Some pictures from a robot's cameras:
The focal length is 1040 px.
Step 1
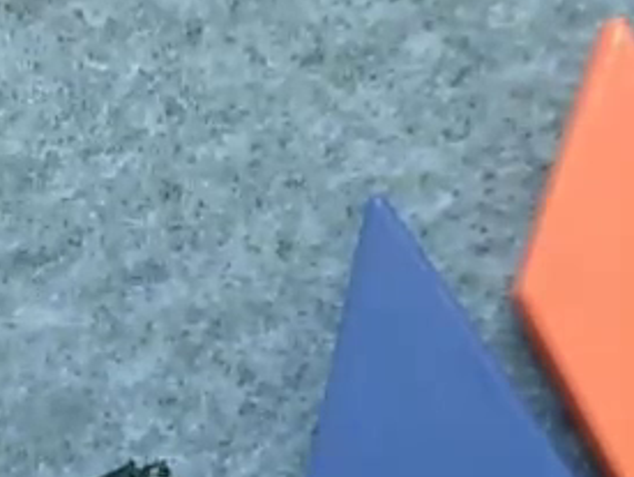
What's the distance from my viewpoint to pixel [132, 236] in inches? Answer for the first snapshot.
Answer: Roughly 5.2 in
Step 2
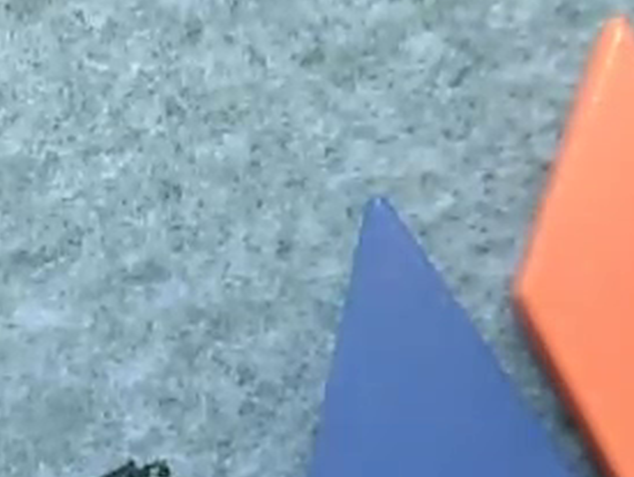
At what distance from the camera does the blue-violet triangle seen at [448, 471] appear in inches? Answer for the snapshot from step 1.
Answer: Roughly 4.7 in
